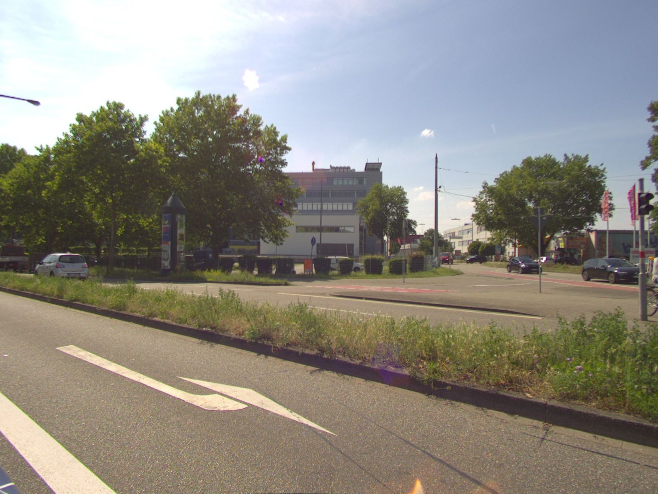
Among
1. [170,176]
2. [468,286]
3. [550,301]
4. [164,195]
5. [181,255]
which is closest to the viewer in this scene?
[550,301]

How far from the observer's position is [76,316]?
8885 mm

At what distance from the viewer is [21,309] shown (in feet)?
33.3

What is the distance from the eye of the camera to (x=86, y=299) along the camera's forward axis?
1000 cm

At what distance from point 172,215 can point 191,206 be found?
701 centimetres

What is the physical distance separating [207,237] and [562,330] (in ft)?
113

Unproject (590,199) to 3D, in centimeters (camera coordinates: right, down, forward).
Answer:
(4850, -857, 8042)

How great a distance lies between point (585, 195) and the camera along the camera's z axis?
79551mm

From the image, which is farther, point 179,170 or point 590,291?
point 179,170

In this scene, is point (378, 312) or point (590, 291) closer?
point (378, 312)

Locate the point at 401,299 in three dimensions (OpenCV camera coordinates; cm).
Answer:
(249, 178, 1456)

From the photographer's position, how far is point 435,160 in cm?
3736

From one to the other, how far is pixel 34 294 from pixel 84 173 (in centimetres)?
1763

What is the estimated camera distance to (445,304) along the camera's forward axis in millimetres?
13105

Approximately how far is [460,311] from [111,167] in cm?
2521

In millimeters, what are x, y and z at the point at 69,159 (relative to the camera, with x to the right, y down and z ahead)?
(-19631, -6446, 29578)

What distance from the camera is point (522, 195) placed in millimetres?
80709

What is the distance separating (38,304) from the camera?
36.2 feet

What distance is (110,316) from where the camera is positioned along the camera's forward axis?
8654 mm

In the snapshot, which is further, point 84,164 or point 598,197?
point 598,197

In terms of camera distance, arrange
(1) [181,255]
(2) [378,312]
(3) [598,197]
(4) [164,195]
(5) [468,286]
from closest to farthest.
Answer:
(2) [378,312]
(5) [468,286]
(1) [181,255]
(4) [164,195]
(3) [598,197]

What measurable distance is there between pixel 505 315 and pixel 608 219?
69.9m

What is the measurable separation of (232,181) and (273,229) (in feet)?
19.8
